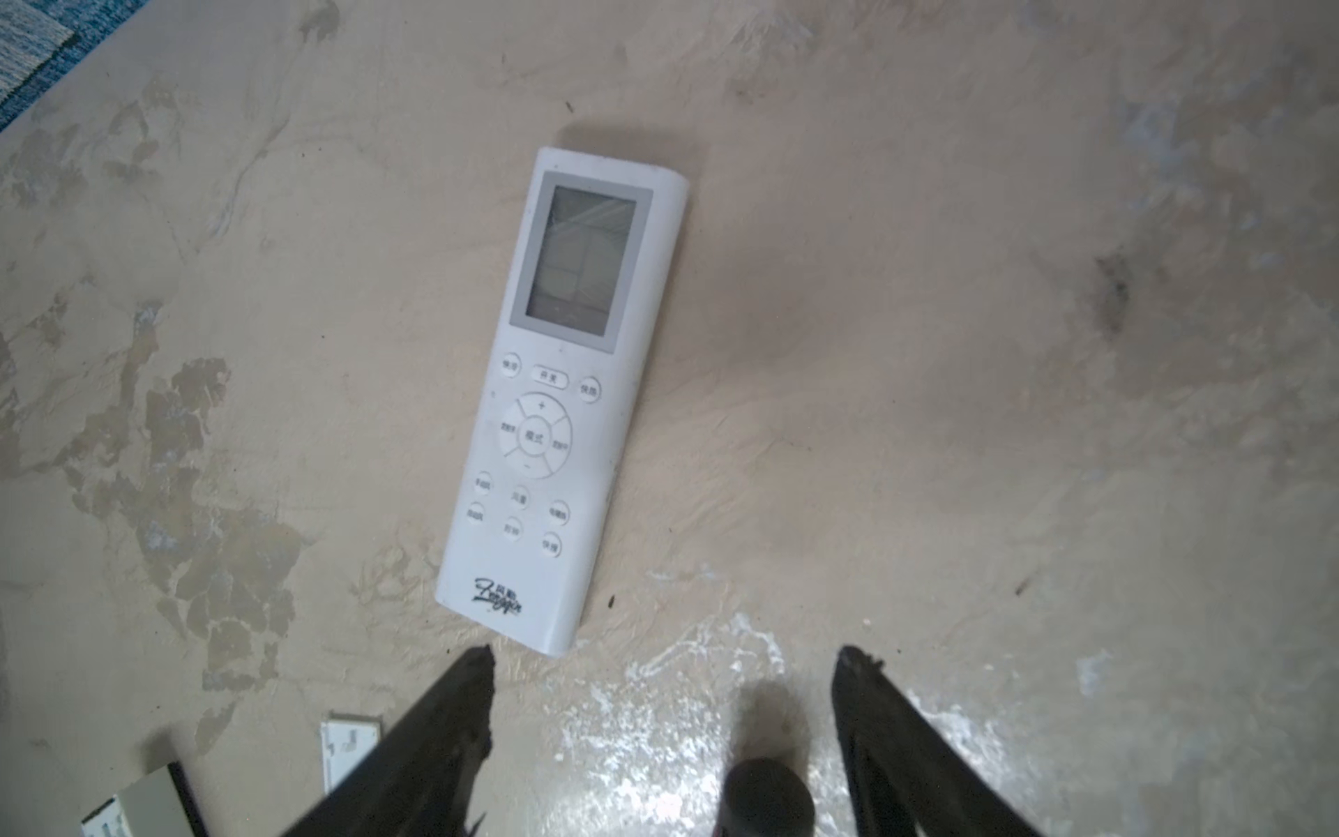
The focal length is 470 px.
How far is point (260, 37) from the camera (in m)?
0.217
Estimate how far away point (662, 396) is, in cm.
16.6
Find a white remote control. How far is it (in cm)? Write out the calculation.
Pixel: (602, 207)
Edge pixels: (498, 631), (616, 159)
Apparent span = sqrt((616 - 498)^2 + (631 - 159)^2) = 487 px
Real span: about 15.4 cm
Depth = focal length * real span / apparent span = 470 * 15.4 / 487 = 14.9 cm
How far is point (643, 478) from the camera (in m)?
0.168
